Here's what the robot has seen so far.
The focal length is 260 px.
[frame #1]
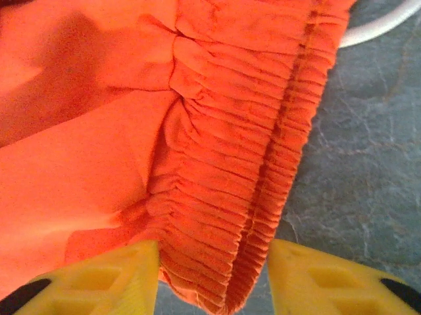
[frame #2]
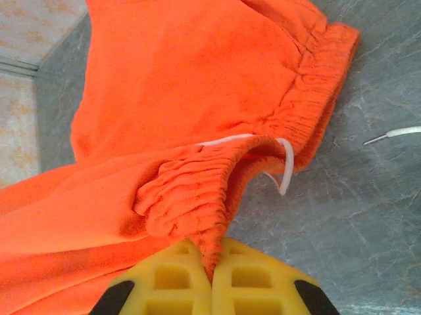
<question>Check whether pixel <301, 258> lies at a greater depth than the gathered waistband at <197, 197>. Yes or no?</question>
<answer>Yes.</answer>
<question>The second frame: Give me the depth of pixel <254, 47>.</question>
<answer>The camera is 10.8 inches from pixel <254, 47>.</answer>
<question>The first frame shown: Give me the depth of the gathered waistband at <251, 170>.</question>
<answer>About 3.4 inches.</answer>
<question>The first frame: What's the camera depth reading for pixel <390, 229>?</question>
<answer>Maybe 3.4 inches.</answer>
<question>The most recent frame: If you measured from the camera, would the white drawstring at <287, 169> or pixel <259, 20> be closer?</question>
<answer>The closer one is the white drawstring at <287, 169>.</answer>
